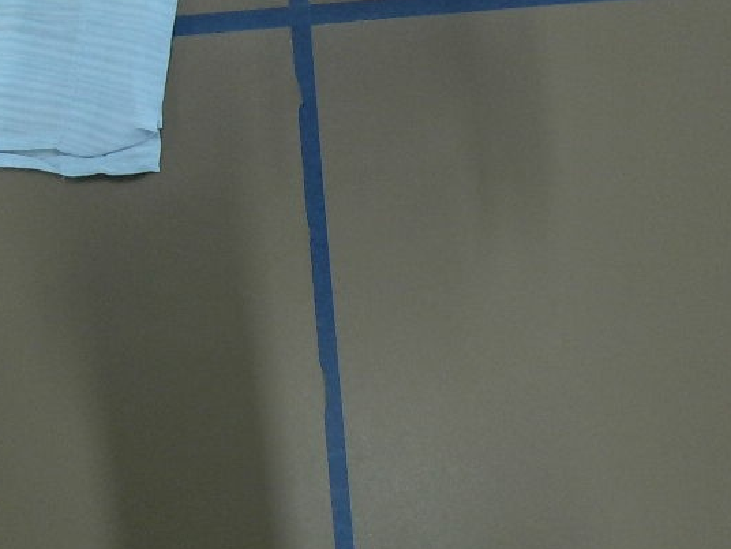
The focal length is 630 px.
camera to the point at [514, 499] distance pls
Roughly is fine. 336 mm.
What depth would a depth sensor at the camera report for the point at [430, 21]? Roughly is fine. 317 mm.
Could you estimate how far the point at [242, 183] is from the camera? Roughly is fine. 325 mm.
